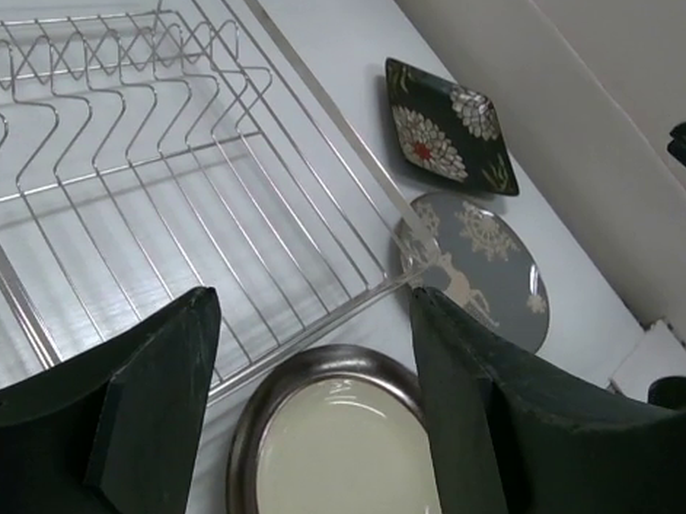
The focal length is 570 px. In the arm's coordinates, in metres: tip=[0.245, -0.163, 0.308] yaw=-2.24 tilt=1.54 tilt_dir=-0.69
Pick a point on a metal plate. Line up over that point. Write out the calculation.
Metal plate: at (331, 473)
Spot straight below the gripper: (105, 510)
Gap right in the picture ≈ 0.160 m
Gap up in the picture ≈ 0.040 m
Picture right, in the arm's axes = (cos(yaw), sin(yaw)) = (cos(-2.24), sin(-2.24)) = (-0.620, -0.784)
Picture up, in the arm's axes = (-sin(yaw), cos(yaw)) = (0.784, -0.620)
Move = gap right × picture right + gap up × picture up = 0.160 × (-0.620, -0.784) + 0.040 × (0.784, -0.620) = (-0.068, -0.150) m
Goal = tip + move = (0.245, -0.163) + (-0.068, -0.150) = (0.177, -0.313) m
Length of the move = √((-0.068)² + (-0.150)²) = 0.165 m
Lined up before the move (within 0.02 m)? 0.165 ≥ 0.02, so no
